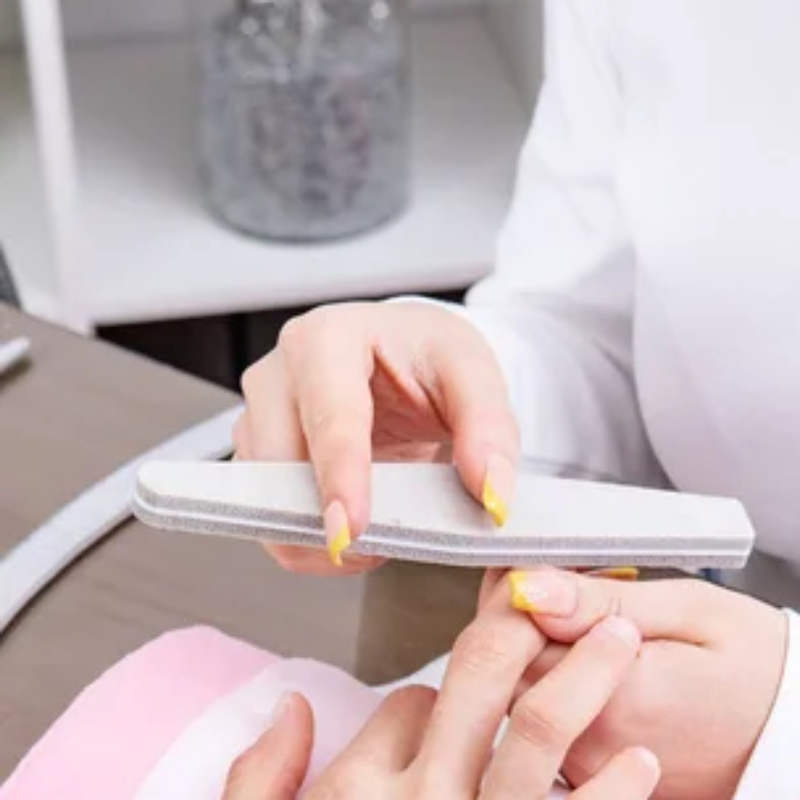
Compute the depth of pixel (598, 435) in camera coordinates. About 107.5 cm.
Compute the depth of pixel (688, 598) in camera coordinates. About 88.0 cm.
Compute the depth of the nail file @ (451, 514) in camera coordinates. About 84.6 cm.
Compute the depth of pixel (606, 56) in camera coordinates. About 105.2 cm.
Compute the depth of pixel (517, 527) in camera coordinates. About 84.6 cm.
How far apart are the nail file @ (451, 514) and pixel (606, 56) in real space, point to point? About 27.3 cm.
